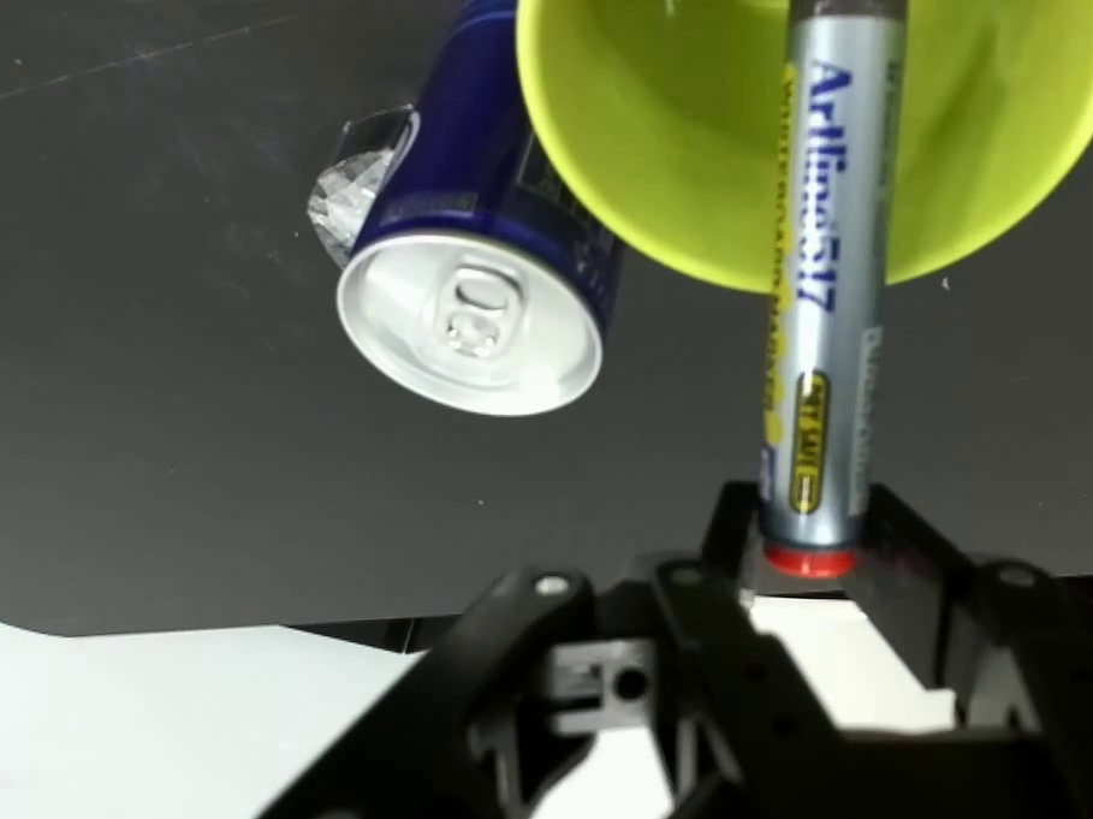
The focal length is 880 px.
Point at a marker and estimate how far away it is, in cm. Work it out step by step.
Position in the image: (830, 313)
Edge pixels: (773, 283), (883, 292)
Apparent span = sqrt((883 - 773)**2 + (292 - 283)**2) = 110 px
True span ~ 1.7 cm
Distance = focal length * true span / apparent span = 880 * 1.7 / 110 = 13.6 cm
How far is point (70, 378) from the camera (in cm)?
40.9
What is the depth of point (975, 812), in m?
0.084
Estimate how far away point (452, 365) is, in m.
0.187
